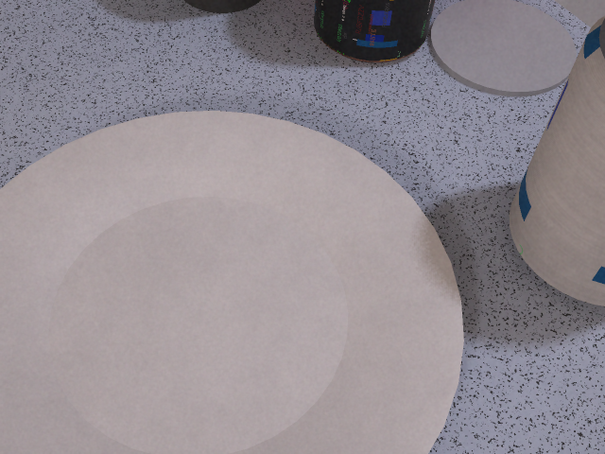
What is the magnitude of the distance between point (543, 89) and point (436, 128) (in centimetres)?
7.5

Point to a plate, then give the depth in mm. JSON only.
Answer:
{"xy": [221, 296], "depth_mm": 337}

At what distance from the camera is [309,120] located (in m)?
0.415

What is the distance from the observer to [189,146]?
0.382 m

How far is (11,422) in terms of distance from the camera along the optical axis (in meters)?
0.290

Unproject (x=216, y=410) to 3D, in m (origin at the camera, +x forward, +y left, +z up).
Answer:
(0.304, 0.036, -0.078)

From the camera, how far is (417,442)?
28.7cm

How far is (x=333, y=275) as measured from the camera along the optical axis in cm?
34.7

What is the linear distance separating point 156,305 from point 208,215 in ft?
0.189

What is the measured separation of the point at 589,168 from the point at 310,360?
0.471 ft

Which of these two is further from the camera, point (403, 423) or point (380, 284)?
point (380, 284)

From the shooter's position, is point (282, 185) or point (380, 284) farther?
point (282, 185)

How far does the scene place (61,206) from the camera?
0.356m

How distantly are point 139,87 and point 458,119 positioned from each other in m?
0.190

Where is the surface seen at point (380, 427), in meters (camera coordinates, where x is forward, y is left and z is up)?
(0.294, -0.032, -0.082)

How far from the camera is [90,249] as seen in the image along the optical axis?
35.0 cm

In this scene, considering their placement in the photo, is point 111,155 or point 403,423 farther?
point 111,155

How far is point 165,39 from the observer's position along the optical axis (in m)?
0.452
